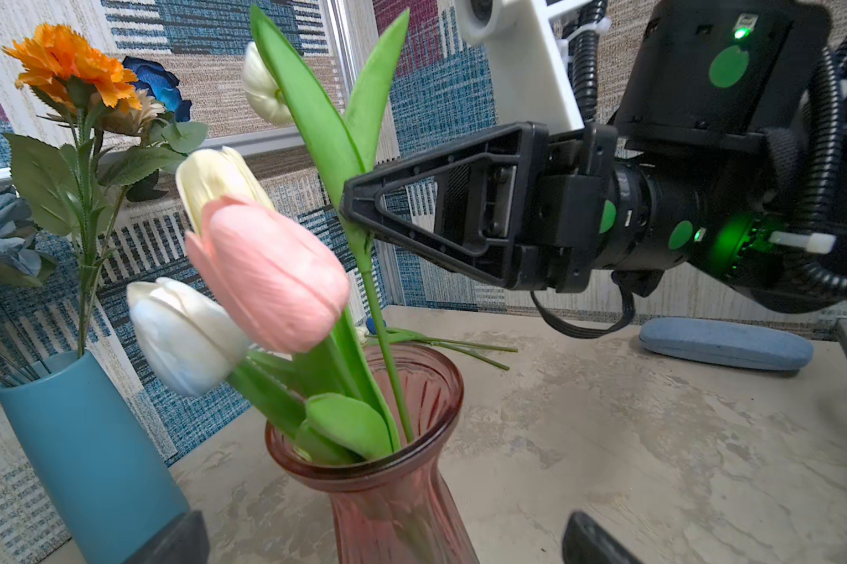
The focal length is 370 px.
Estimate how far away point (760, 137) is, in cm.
18.4
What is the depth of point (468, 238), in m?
0.18
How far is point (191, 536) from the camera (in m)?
0.09
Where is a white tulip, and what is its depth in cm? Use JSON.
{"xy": [192, 343], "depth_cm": 12.9}
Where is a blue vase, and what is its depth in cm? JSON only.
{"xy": [100, 468], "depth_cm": 35.0}
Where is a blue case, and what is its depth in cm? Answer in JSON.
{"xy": [727, 343], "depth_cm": 45.0}
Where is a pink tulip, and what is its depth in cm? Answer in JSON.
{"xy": [277, 279], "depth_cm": 9.8}
